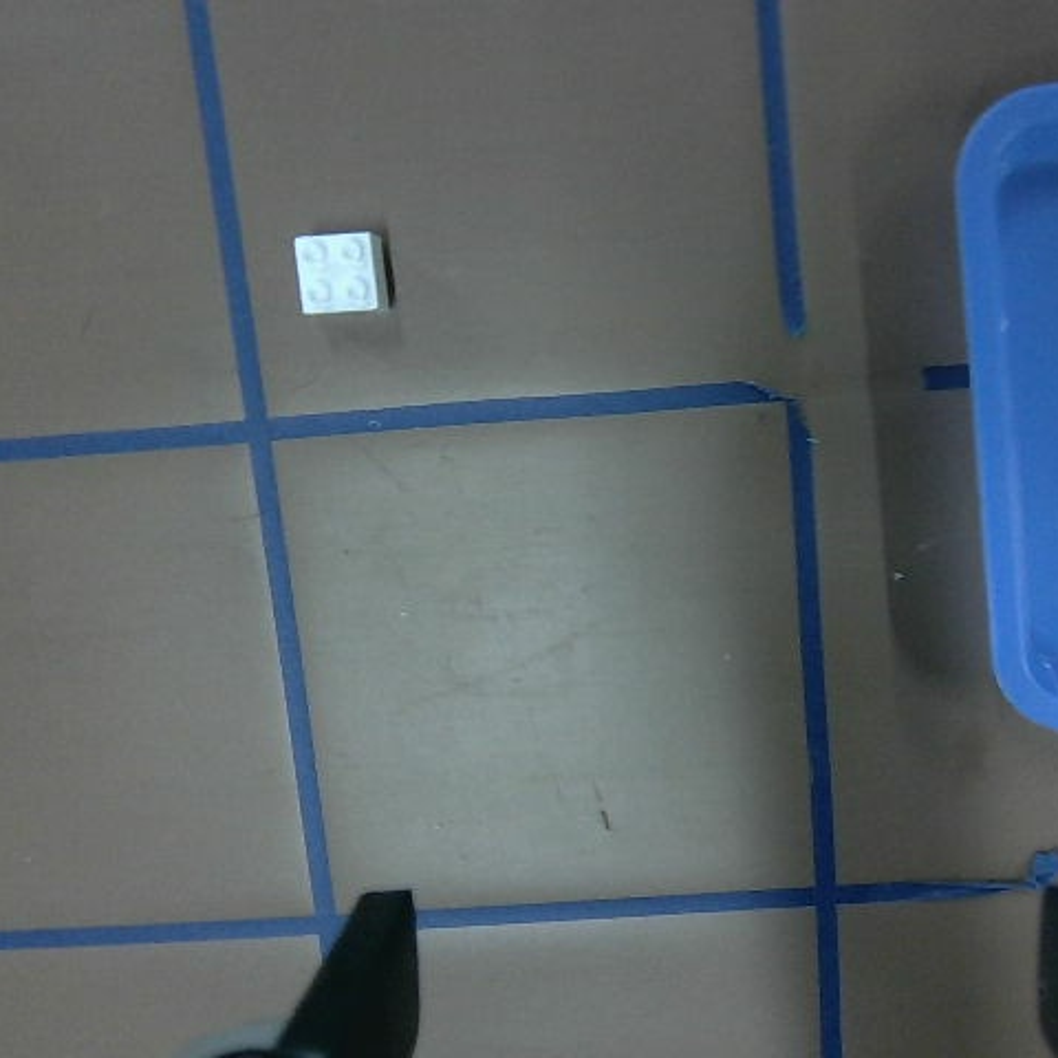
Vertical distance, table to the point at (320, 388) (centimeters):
0.0
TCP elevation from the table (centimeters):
30.6
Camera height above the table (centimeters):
45.5
